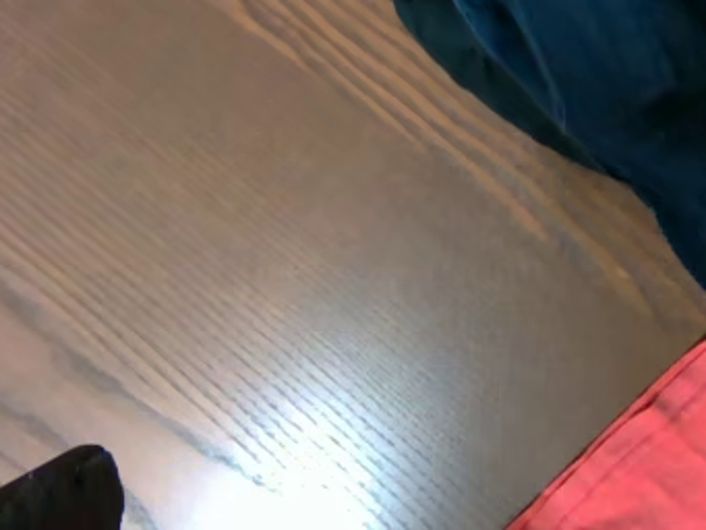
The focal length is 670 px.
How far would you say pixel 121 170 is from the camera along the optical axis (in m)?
0.37

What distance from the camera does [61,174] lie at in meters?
0.38

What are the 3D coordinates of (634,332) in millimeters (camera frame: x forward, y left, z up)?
(321, -140, -34)

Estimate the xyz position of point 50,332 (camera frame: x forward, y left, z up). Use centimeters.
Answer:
(38.0, 15.8, -3.5)

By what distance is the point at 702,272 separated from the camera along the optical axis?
0.24m

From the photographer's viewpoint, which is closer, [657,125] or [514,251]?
[657,125]

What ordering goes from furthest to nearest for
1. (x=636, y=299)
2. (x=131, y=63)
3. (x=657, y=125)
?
(x=131, y=63) → (x=636, y=299) → (x=657, y=125)

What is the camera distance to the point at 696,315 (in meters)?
0.32

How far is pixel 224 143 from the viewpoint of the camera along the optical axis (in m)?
0.36

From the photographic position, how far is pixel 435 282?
340 mm

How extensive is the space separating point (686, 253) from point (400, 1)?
18.3cm

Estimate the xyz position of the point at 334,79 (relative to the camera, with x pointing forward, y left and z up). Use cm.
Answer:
(35.1, 0.9, 9.7)

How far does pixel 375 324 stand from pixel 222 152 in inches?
4.75

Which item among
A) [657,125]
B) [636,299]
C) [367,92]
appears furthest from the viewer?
[367,92]

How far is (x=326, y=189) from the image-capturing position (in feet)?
1.15

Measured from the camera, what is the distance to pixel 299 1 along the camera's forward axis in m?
0.35

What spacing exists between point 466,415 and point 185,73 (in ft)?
0.76

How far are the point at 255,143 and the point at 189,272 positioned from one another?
7.5 centimetres

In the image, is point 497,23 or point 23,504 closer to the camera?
point 23,504

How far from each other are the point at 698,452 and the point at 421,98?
22.5 cm

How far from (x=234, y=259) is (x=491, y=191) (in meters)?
0.14

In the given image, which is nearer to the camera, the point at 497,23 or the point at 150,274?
the point at 497,23

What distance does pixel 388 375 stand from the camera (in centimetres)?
34.5
